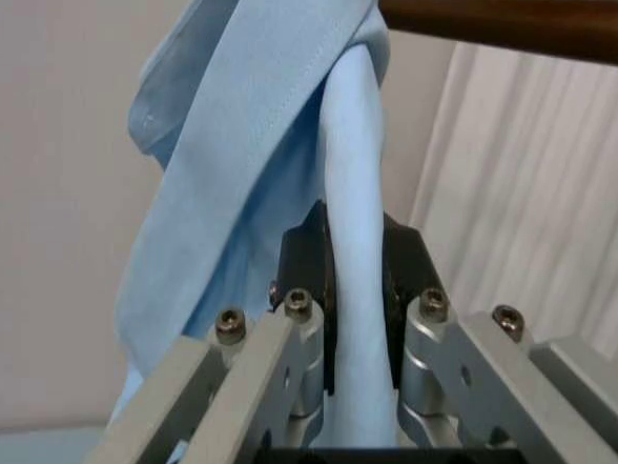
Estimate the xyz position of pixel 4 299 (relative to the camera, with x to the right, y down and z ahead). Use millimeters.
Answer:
(-448, 74, 501)

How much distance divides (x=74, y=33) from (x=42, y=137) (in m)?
0.116

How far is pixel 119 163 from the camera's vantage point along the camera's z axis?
1.665 feet

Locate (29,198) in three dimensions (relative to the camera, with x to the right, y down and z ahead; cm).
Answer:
(-39.5, -3.6, 48.1)

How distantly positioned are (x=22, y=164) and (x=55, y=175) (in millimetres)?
38

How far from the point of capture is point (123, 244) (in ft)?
1.778

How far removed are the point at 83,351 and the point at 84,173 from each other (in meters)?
0.227

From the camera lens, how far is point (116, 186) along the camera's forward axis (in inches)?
20.25

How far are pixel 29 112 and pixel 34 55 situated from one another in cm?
5.6

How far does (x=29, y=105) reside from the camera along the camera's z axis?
0.455 meters

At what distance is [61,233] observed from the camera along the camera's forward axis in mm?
505

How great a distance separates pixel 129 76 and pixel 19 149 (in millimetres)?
164

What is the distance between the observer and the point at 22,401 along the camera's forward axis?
0.558m

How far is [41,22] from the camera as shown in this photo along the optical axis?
43.7cm

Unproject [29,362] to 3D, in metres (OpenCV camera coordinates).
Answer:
(-0.443, 0.155, 0.540)

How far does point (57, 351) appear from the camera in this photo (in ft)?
1.799

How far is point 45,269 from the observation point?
0.510 metres

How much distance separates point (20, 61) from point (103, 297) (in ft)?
0.889
